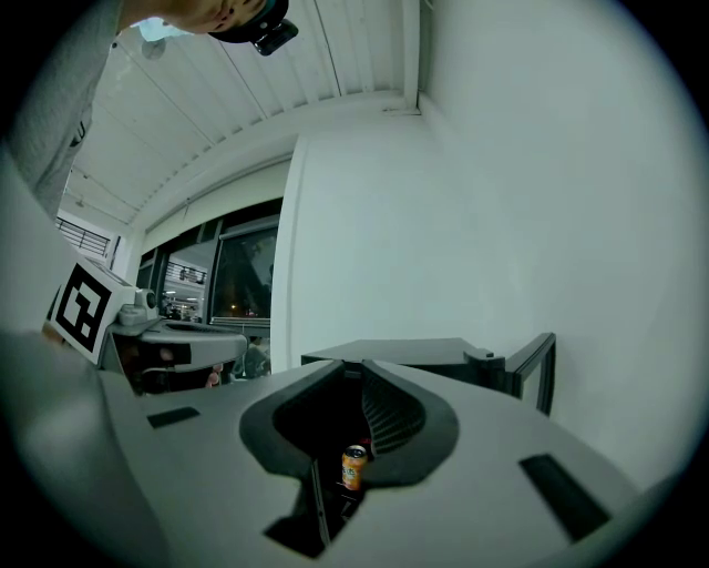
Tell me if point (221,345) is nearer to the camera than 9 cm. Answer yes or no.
No.

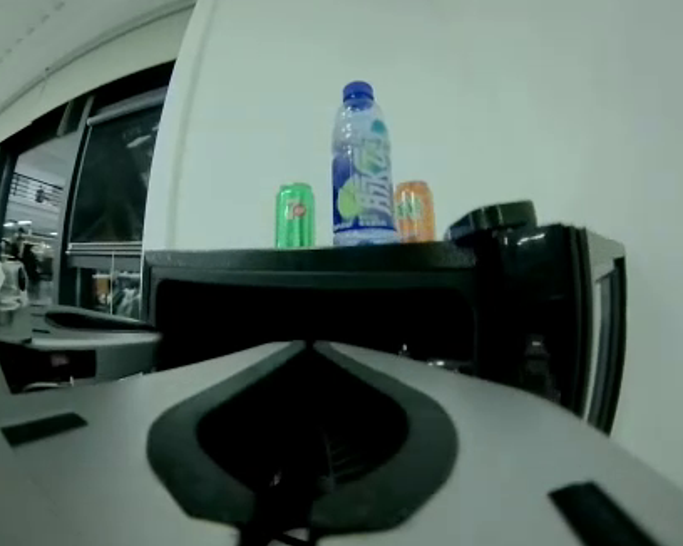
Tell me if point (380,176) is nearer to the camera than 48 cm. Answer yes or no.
Yes.

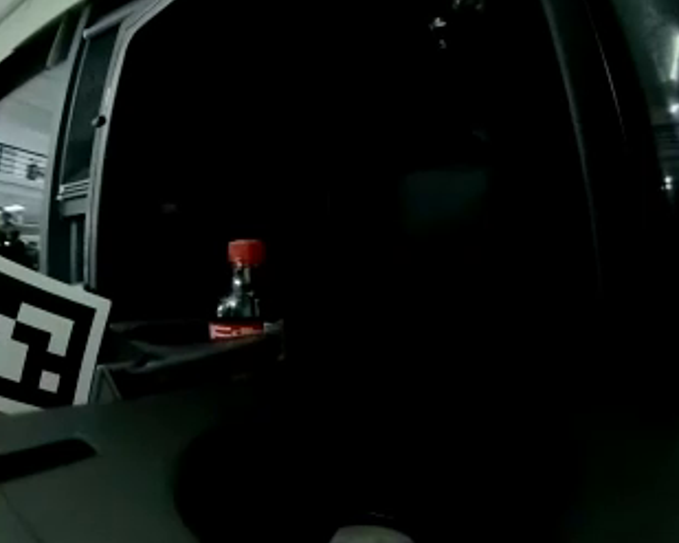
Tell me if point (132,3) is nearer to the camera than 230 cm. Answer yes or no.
Yes.

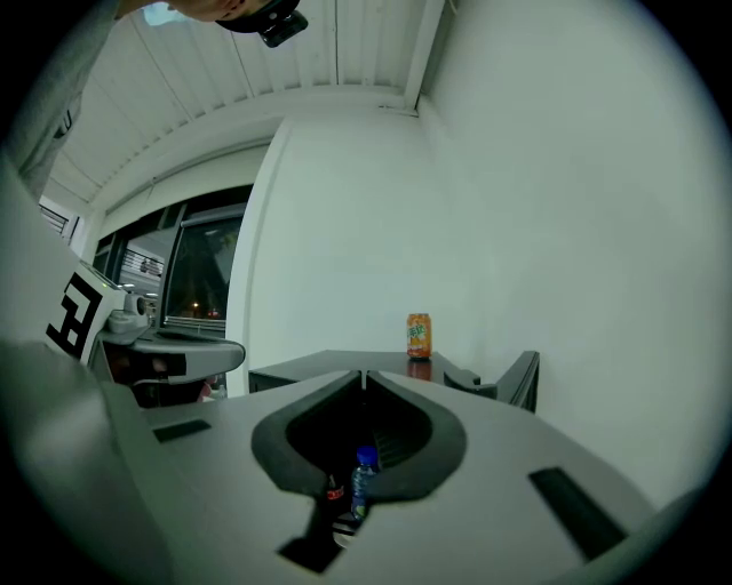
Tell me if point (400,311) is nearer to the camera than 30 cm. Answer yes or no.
No.

